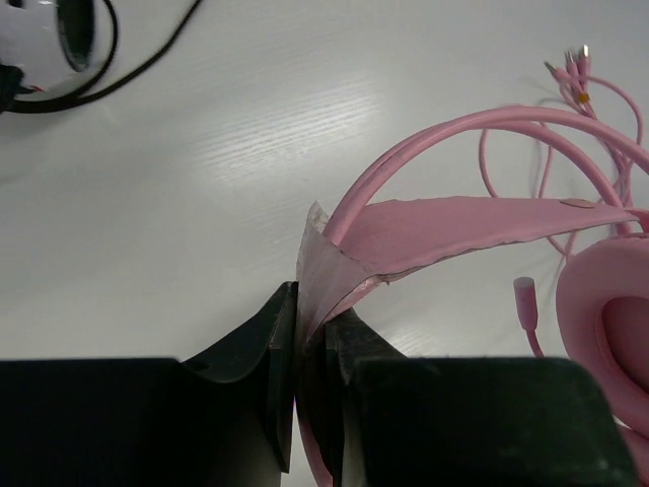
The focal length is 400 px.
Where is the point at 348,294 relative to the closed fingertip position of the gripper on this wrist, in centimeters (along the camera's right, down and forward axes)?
(1.2, -0.4, -3.9)

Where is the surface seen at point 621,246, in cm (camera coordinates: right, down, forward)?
(12.4, -0.1, 16.6)

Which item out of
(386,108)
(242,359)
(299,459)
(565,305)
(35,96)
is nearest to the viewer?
(242,359)

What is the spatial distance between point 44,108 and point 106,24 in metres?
0.08

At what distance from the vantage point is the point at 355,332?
9.6 cm

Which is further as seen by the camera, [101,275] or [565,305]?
[101,275]

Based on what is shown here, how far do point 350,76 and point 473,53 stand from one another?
0.14 metres

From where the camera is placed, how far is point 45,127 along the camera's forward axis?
0.29 metres

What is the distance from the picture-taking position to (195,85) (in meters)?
0.32

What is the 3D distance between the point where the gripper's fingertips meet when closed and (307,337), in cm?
4.2

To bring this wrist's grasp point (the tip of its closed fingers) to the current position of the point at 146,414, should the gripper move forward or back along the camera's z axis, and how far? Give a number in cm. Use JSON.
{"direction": "back", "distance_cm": 11.6}

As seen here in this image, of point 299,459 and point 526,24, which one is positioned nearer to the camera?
point 299,459

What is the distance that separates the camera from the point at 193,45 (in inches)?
12.66

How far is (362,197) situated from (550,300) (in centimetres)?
35.8

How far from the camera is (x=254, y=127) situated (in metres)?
0.33

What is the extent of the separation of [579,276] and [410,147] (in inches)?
3.94

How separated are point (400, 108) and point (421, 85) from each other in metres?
0.03

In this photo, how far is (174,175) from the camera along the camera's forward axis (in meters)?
0.31

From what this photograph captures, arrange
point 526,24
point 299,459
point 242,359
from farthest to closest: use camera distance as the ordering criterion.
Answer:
point 526,24, point 299,459, point 242,359

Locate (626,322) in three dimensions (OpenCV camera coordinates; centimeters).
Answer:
(13.1, 3.2, 17.2)

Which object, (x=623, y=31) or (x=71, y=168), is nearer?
(x=71, y=168)

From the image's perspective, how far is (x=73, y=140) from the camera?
293mm

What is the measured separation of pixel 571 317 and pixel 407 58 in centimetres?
29.4

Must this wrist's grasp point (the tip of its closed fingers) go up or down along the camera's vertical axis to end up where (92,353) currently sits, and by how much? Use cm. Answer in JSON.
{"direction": "down", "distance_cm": 6.1}

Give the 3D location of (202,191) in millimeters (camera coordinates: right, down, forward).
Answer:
(-101, -47, 319)

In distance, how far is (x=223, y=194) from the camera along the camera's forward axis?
0.32 metres

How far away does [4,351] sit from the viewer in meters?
0.28
